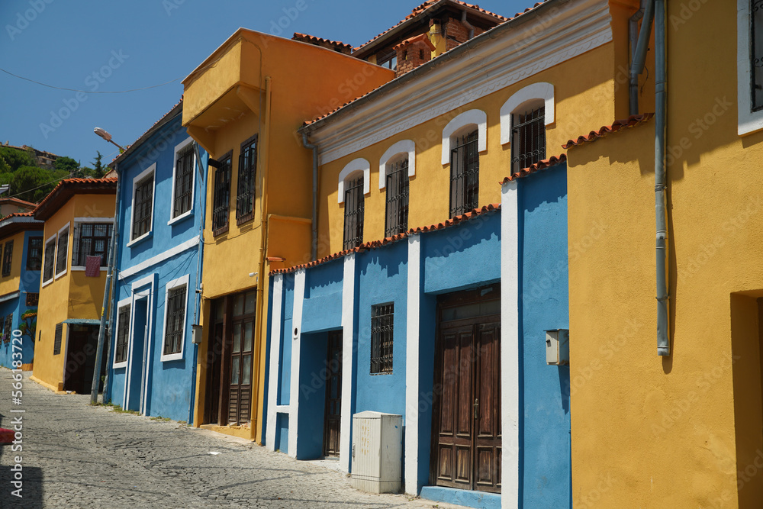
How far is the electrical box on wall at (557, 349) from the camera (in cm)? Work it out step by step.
Edges: (558, 329), (558, 365)
Physical span ≈ 35.7 cm
Span in pixels = 365 - 329 = 36 px
Focal length ≈ 780 px
Distance = focal length * physical span / span in pixels = 780 * 35.7 / 36 = 773.5 cm
